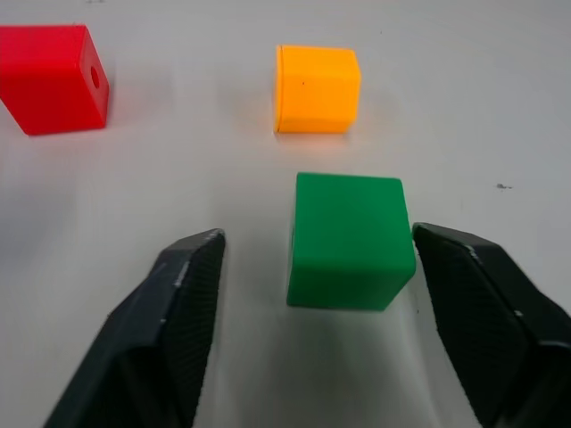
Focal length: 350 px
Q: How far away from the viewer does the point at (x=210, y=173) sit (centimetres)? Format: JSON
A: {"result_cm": 13.1}
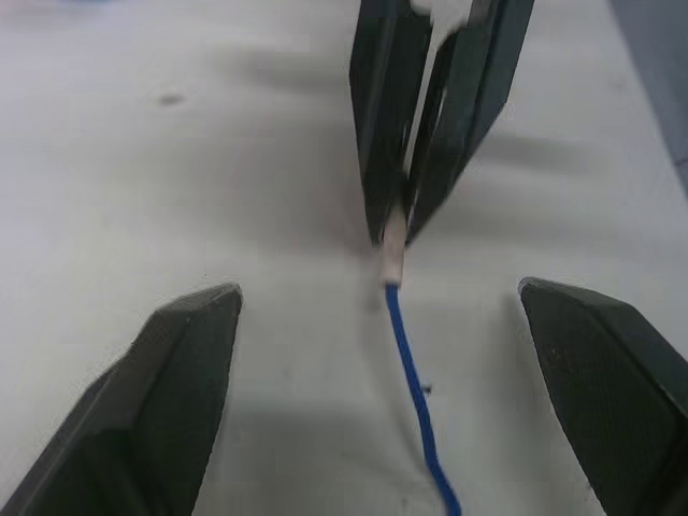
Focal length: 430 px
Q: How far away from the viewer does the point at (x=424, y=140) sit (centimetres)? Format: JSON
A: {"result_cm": 9.3}
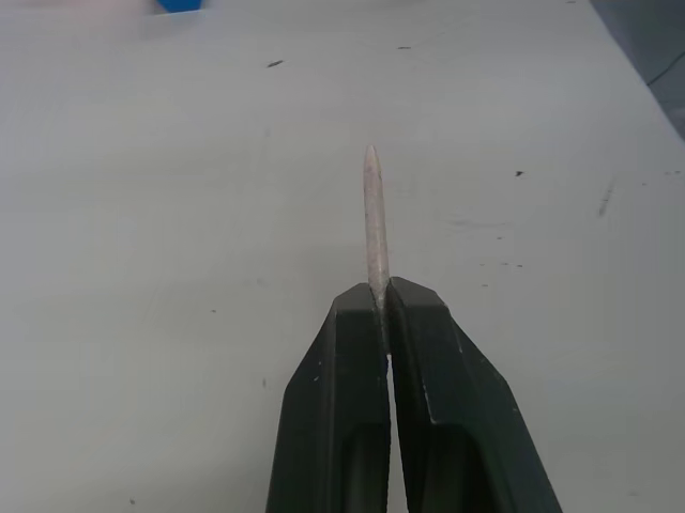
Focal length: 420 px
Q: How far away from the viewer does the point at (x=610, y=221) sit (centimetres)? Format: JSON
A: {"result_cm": 14.7}
